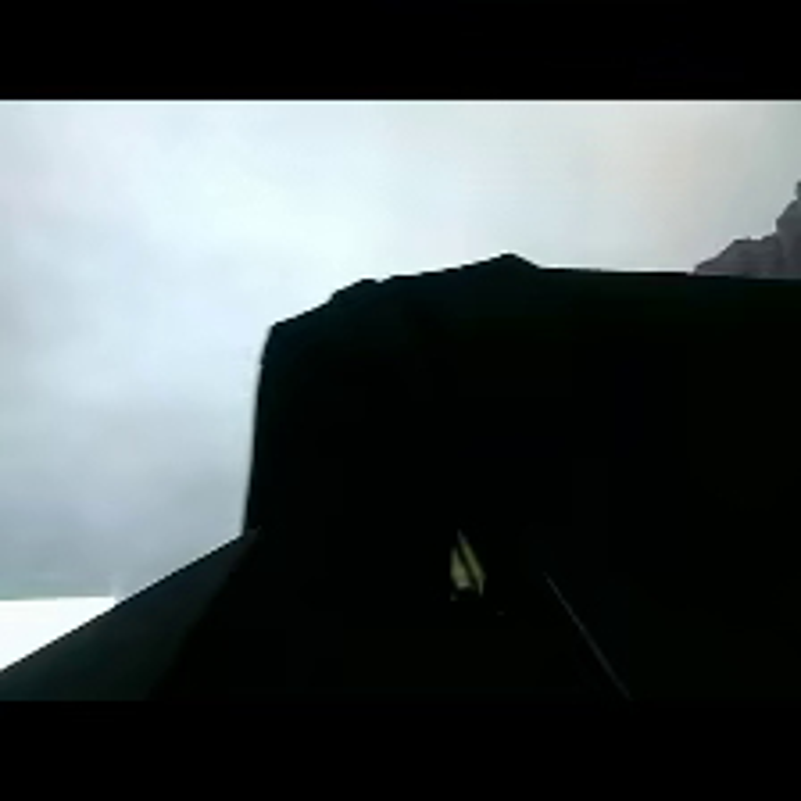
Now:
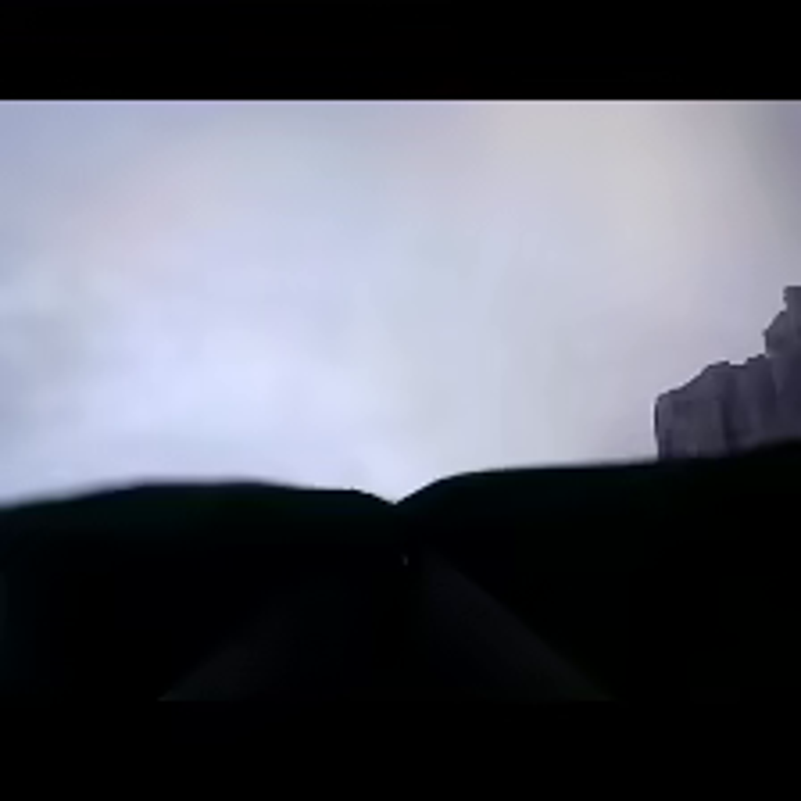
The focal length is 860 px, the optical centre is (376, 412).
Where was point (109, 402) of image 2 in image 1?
[56, 394]
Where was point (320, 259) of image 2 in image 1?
[276, 231]
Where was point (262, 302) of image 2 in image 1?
[215, 281]
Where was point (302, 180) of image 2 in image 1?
[254, 141]
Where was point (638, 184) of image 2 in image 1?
[629, 131]
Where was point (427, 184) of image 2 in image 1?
[393, 140]
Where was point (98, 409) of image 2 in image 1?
[46, 402]
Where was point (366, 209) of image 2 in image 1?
[326, 172]
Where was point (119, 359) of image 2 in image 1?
[65, 348]
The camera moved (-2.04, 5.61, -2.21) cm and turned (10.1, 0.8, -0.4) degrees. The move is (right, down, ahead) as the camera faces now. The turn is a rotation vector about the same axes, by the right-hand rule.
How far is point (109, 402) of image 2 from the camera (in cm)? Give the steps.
In image 1: (56, 394)
Lens distortion: small
Corrected for the turn = (56, 394) rotated by (-10.1, -0.8, 0.4) degrees = (38, 545)
Shift in y = 545 - 402 = 143 px
Pixels from centre = 545 - 412 = 133 px
Depth = (focal length × move down - pixels from centre × move ahead) / shift = (860 × 5.61 - 133 × (-2.21)) / 143 = (4824.6 - (-293.93)) / 143 = 5118.53 / 143 = 35.8 cm
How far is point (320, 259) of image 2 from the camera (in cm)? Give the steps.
In image 1: (276, 231)
Lens distortion: small
Corrected for the turn = (276, 231) rotated by (-10.1, -0.8, 0.4) degrees = (267, 384)
Shift in y = 384 - 259 = 125 px
Pixels from centre = 384 - 412 = -28 px
Depth = (focal length × move down - pixels from centre × move ahead) / shift = (860 × 5.61 - (-28) × (-2.21)) / 125 = (4824.6 - 61.88) / 125 = 4762.72 / 125 = 38.1 cm
